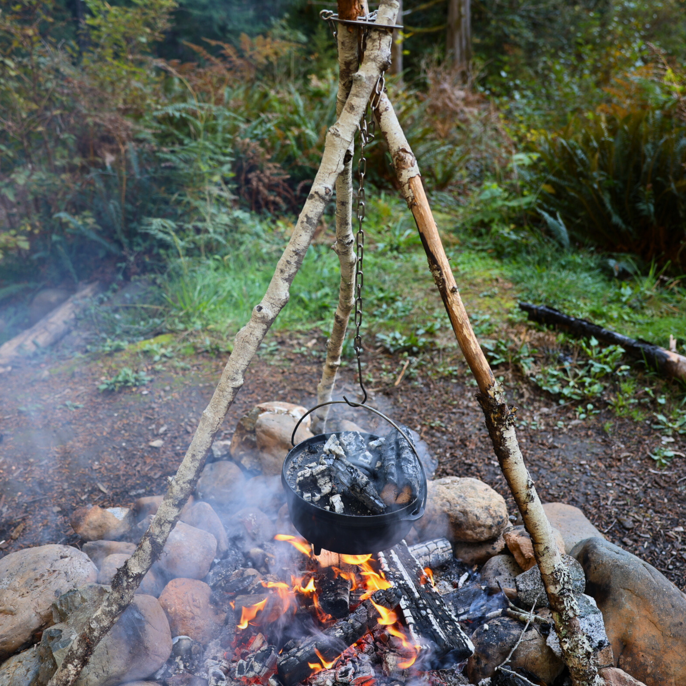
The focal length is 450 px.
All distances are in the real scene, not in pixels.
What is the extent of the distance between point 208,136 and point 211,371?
9.62 ft

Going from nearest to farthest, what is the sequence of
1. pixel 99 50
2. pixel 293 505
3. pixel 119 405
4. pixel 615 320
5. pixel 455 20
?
pixel 293 505 < pixel 119 405 < pixel 615 320 < pixel 99 50 < pixel 455 20

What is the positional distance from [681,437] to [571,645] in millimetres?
2082

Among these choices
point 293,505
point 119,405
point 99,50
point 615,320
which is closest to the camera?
point 293,505

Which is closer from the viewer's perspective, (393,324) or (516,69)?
(393,324)

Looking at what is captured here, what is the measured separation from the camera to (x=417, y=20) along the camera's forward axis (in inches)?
473

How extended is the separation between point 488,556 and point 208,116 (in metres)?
5.37

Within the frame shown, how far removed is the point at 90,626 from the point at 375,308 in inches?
143

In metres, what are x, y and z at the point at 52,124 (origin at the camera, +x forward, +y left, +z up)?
(4.76, 3.04, 2.28)

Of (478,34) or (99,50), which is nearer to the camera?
(99,50)

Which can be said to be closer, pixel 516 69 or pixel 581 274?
pixel 581 274

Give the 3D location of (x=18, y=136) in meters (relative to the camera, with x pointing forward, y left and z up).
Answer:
(4.49, 3.20, 2.04)

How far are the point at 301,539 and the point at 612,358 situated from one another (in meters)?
2.83

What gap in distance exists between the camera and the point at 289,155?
629 cm

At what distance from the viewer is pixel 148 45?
6648mm

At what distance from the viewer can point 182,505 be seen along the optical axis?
157 cm

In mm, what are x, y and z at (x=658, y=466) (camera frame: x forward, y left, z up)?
(2893, -2009, -786)

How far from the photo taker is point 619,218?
4.97m

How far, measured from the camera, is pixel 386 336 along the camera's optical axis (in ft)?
13.9

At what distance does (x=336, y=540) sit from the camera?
1638mm

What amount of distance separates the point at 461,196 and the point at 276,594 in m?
6.78

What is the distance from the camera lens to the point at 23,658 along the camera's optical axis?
1646 mm

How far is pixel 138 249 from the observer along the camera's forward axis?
4.83 metres
